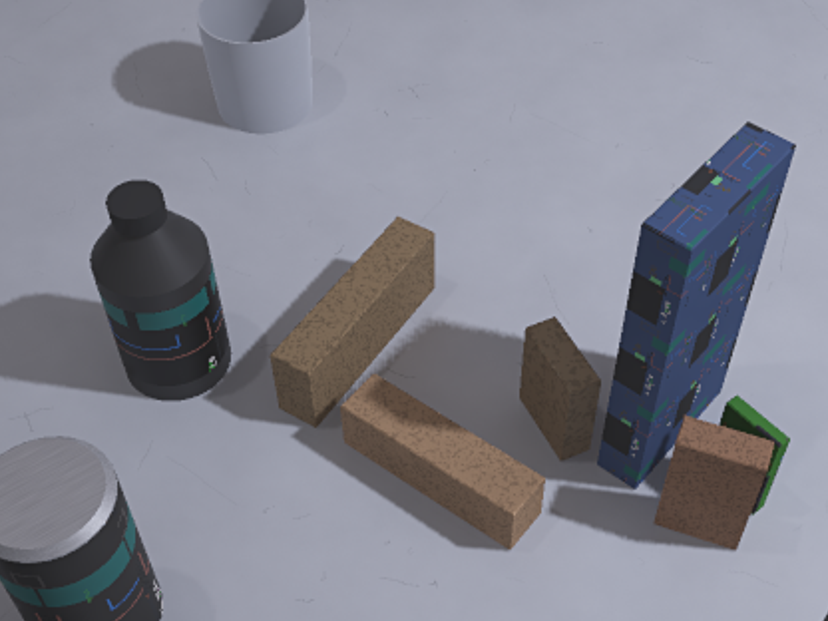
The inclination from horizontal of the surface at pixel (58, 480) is 0°.
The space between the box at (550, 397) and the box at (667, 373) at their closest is 0.9cm.
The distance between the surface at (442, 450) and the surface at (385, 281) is 11.6cm.
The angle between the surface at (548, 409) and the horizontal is 90°.
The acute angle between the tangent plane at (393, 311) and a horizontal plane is 90°.
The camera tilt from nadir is 41°.
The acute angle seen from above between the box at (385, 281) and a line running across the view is 57°.
